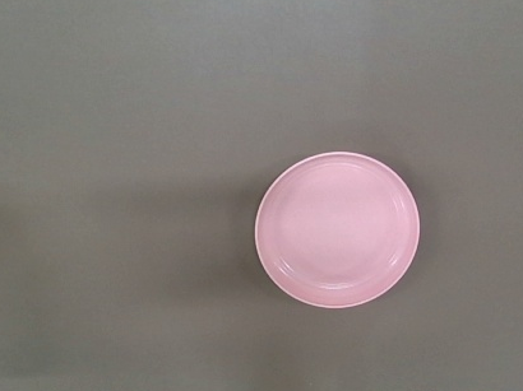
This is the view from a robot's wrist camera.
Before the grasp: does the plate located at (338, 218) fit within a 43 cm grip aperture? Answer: Yes
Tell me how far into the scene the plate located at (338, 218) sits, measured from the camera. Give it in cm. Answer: 61.0 cm
